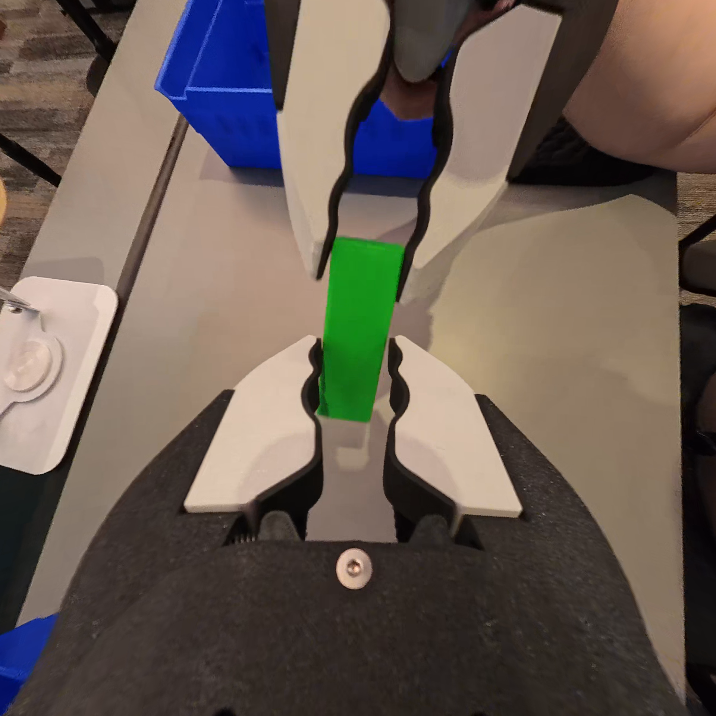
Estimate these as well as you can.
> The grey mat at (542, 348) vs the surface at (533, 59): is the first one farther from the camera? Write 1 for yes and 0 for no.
1
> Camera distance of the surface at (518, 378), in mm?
282mm.
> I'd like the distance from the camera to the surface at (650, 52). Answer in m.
0.206m.
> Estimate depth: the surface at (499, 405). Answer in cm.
28.0cm.
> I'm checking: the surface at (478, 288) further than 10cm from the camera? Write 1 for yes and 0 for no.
1
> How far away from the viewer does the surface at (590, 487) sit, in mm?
255mm.
